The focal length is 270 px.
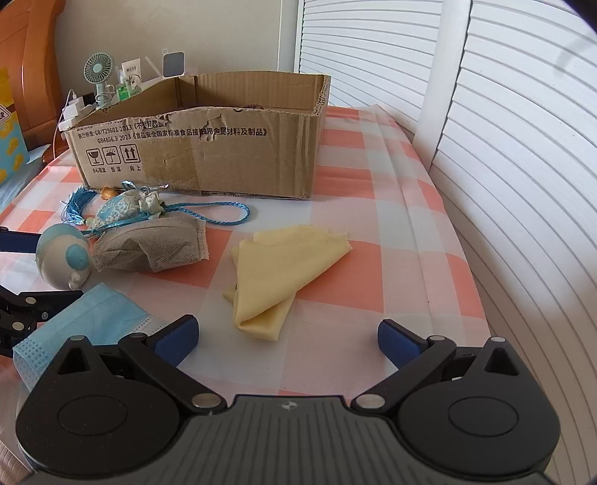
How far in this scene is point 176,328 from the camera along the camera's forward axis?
106 millimetres

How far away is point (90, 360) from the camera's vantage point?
6.4cm

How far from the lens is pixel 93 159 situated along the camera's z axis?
0.705ft

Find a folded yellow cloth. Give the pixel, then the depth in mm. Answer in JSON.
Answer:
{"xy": [283, 269], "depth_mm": 158}

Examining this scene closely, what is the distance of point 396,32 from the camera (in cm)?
35.3

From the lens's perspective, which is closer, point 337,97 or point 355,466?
point 355,466

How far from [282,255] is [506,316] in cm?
28.6

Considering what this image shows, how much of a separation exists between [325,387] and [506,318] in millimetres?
273

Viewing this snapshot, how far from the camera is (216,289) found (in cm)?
17.0

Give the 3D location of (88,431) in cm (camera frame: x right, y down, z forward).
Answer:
(-4.2, 3.7, 3.8)

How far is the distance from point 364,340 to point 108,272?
0.587ft

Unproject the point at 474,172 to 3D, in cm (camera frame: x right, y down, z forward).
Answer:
(22.4, -10.2, 27.3)

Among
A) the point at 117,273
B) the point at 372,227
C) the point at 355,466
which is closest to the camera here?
the point at 355,466

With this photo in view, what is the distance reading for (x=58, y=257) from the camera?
13.7cm

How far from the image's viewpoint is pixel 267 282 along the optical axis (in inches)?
5.82

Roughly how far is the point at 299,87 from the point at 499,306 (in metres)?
0.410

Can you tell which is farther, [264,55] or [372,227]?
[264,55]

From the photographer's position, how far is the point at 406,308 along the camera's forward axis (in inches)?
6.28
